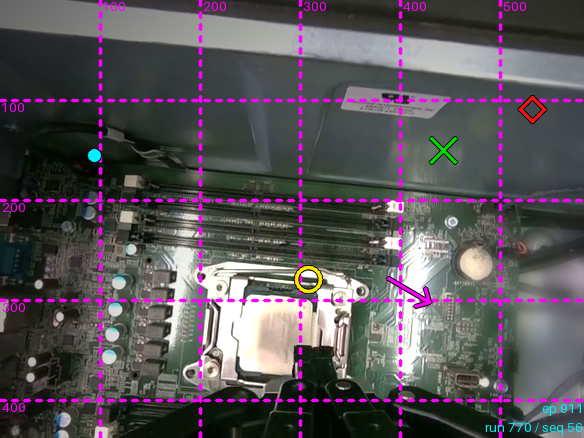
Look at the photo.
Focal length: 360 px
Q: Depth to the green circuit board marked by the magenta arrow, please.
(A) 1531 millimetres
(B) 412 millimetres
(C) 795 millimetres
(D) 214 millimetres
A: D
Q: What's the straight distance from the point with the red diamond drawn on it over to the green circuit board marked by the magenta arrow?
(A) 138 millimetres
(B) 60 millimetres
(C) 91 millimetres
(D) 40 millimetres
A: A
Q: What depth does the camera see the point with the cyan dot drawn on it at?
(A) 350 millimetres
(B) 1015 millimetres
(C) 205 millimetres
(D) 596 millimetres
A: C
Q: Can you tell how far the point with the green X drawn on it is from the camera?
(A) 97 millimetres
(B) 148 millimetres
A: B
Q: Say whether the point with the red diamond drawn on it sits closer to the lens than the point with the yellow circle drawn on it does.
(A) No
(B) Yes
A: B
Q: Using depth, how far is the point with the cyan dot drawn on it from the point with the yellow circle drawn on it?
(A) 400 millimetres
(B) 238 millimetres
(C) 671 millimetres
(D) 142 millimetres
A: D
